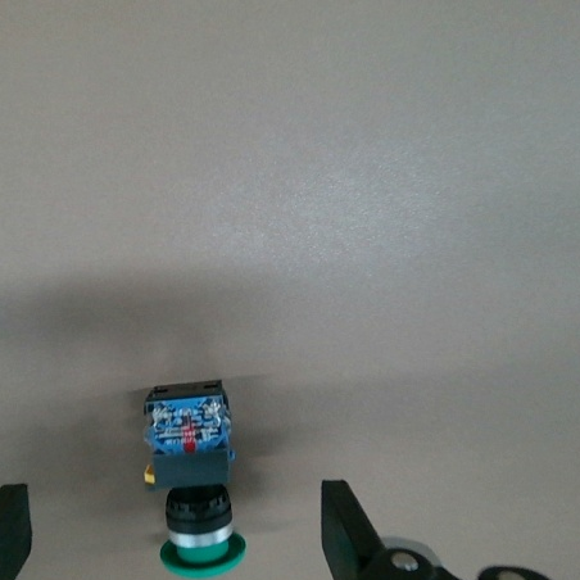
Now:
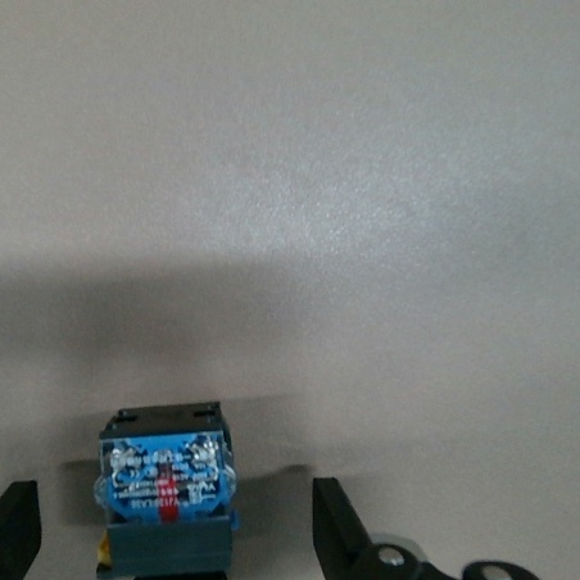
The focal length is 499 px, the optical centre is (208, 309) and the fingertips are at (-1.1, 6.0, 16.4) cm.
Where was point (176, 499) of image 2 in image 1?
[194, 438]
